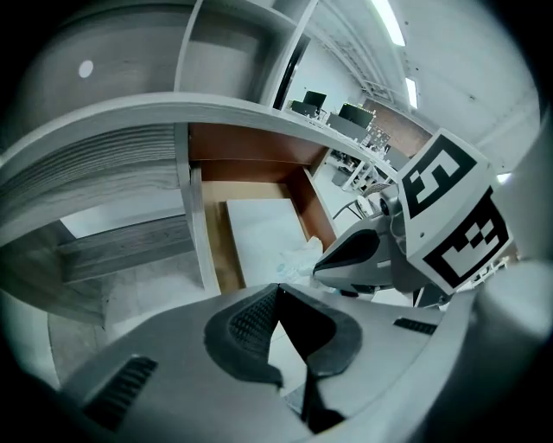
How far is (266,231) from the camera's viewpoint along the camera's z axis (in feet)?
0.60

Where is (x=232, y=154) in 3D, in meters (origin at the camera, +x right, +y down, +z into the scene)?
(-0.051, -0.076, 0.134)

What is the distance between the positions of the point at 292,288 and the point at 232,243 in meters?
0.10

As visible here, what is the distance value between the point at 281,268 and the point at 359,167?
2.28 m

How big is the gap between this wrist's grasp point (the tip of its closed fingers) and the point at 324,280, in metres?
0.06

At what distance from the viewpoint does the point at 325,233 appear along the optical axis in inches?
8.08

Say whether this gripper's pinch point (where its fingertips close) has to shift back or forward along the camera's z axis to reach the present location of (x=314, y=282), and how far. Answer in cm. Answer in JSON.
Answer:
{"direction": "forward", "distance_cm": 4.9}

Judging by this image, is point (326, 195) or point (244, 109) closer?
point (244, 109)

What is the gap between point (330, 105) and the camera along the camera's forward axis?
112.33 inches

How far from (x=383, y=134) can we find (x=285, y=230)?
245.5 centimetres

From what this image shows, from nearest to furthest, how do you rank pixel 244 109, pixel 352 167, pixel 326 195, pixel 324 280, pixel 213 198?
pixel 244 109
pixel 324 280
pixel 213 198
pixel 326 195
pixel 352 167

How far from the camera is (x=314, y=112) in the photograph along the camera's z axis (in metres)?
2.04

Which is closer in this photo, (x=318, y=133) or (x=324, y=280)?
(x=318, y=133)

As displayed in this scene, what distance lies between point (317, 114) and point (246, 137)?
288.3 cm

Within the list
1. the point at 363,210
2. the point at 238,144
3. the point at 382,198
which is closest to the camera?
the point at 382,198

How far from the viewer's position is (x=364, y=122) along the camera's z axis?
4.917ft

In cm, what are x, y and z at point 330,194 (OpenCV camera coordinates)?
(77.9, -41.0, 183.7)

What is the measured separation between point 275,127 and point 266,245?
0.14 meters

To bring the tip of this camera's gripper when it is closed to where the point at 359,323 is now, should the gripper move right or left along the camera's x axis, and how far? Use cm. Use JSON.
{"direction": "right", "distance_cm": 2.8}

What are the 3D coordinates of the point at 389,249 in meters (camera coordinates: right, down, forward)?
(0.095, 0.024, 0.090)

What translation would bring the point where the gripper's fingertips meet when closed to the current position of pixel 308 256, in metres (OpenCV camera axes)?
(0.034, -0.005, 0.068)

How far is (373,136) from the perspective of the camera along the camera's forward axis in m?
1.54

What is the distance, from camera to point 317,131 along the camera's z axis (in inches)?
4.08

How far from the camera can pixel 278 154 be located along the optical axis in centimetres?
16.6

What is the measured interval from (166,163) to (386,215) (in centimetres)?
20.7

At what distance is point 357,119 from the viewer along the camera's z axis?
1.56 m

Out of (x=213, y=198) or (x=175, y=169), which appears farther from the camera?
(x=213, y=198)
